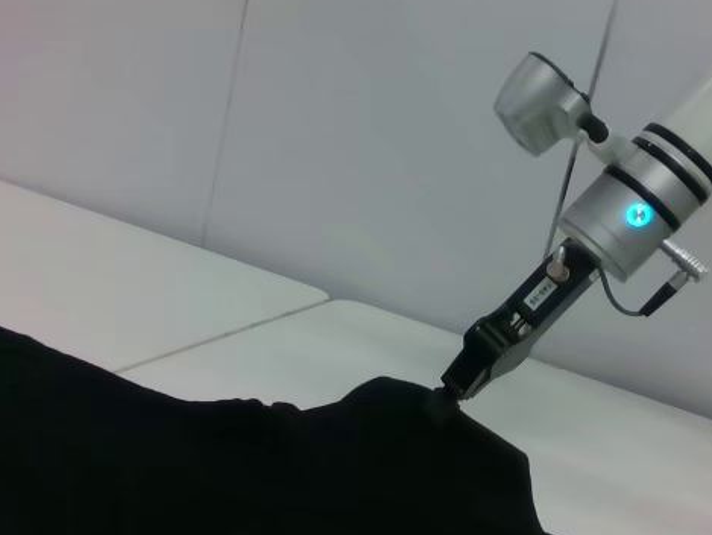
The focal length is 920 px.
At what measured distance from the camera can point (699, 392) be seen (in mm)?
856

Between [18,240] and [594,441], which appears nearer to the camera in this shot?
[594,441]

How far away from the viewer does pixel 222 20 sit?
0.979 m

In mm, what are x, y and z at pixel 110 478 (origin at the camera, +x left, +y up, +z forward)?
(129, -110, 489)

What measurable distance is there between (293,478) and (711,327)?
0.485 meters

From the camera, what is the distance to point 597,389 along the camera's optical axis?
2.793ft

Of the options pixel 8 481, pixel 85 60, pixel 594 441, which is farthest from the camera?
pixel 85 60

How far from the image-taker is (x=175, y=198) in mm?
1032

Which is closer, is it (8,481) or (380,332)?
(8,481)

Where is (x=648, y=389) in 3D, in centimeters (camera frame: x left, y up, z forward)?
(-27.2, -11.4, 86.9)

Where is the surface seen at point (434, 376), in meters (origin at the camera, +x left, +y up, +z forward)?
(-0.066, -0.091, 0.777)

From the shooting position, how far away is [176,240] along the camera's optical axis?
1032 mm

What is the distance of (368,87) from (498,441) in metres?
0.439

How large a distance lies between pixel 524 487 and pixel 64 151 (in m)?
0.714

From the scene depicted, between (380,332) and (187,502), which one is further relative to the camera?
(380,332)

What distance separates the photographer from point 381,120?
0.931m

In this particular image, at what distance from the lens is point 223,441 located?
552 millimetres

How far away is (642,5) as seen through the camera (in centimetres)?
82.7

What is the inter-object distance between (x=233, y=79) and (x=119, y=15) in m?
0.155

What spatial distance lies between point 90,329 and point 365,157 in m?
0.358

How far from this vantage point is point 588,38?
0.847m

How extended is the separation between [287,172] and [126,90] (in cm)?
21.5

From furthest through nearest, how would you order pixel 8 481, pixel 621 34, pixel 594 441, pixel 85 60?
pixel 85 60, pixel 621 34, pixel 594 441, pixel 8 481
